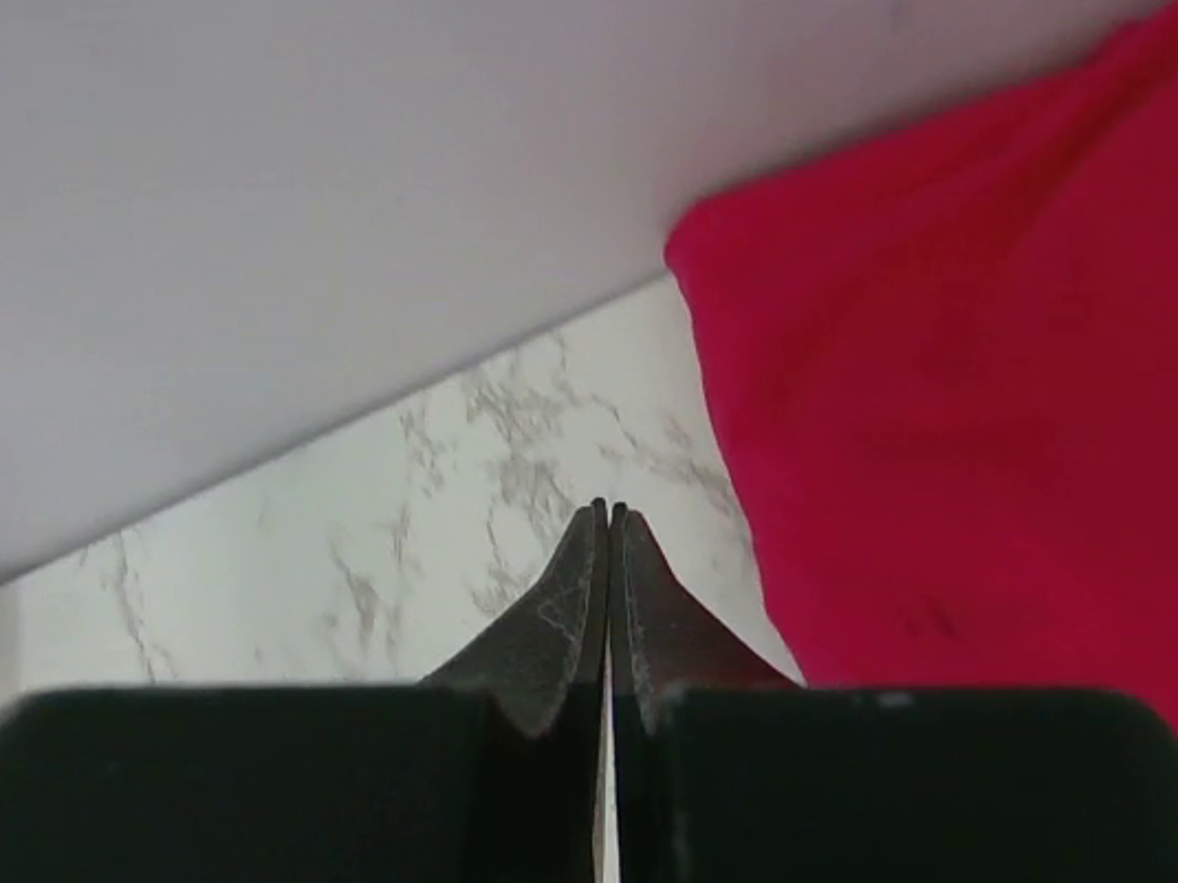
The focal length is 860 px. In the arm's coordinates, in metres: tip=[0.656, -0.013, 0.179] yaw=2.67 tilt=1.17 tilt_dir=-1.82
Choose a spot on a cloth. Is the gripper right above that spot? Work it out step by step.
Cloth: at (1013, 335)
Spot straight below the gripper: (807, 569)
Offset right in the picture ≈ 0.064 m
Offset up in the picture ≈ 0.066 m
Picture right, in the arm's axes = (cos(yaw), sin(yaw)) = (cos(2.67), sin(2.67)) = (-0.891, 0.454)
Picture up, in the arm's axes = (-sin(yaw), cos(yaw)) = (-0.454, -0.891)
Move = offset right * picture right + offset up * picture up = 0.064 * (-0.891, 0.454) + 0.066 * (-0.454, -0.891) = (-0.087, -0.030) m
New position = tip + move = (0.656, -0.013) + (-0.087, -0.030) = (0.569, -0.043) m
Length of the move = sqrt((-0.087)^2 + (-0.030)^2) = 0.092 m
Lined up (within 0.02 m)? 0.092 >= 0.02, so no
